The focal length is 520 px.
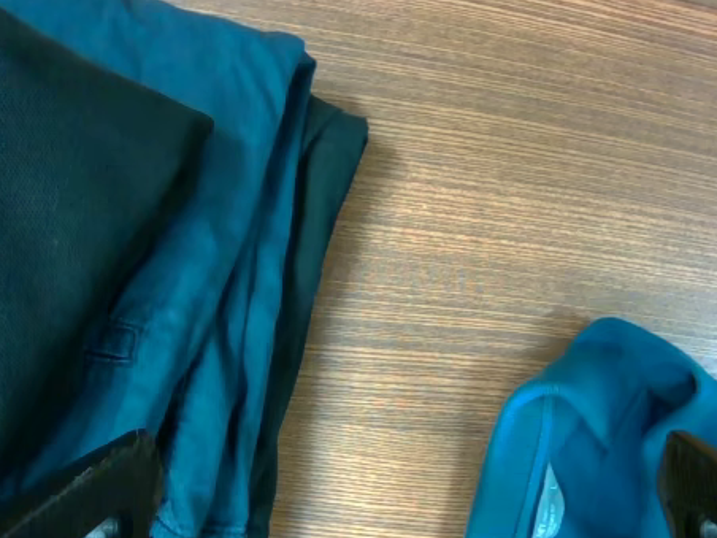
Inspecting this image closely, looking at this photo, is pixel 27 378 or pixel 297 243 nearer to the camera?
pixel 27 378

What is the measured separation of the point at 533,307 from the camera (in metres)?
0.282

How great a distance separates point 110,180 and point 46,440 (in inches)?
3.76

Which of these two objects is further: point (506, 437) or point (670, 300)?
point (670, 300)

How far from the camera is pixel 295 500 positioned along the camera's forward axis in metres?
0.270

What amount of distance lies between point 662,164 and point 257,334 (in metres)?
0.252

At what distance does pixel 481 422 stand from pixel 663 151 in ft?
0.640

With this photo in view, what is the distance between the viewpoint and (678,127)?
29.4cm

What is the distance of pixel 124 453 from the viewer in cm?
8.8

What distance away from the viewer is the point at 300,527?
26.9 cm

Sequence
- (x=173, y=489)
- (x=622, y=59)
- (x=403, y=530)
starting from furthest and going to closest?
(x=622, y=59), (x=403, y=530), (x=173, y=489)

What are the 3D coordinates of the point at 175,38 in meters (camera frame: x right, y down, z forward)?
(-0.074, -0.094, 0.220)

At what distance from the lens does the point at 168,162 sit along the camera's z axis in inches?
7.05

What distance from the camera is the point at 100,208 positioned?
16.9 cm

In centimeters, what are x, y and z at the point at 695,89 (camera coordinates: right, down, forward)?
(20.8, -11.1, 29.7)

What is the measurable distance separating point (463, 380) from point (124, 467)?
214 millimetres

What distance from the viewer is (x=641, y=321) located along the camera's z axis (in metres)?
0.282

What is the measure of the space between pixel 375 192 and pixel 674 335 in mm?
193

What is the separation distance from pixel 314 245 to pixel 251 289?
37 mm

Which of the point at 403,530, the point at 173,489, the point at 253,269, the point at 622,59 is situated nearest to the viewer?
the point at 173,489

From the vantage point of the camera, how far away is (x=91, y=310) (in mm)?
174

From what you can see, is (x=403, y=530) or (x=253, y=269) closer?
(x=253, y=269)

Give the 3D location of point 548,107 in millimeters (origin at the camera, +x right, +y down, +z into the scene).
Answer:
(112, -96, 294)
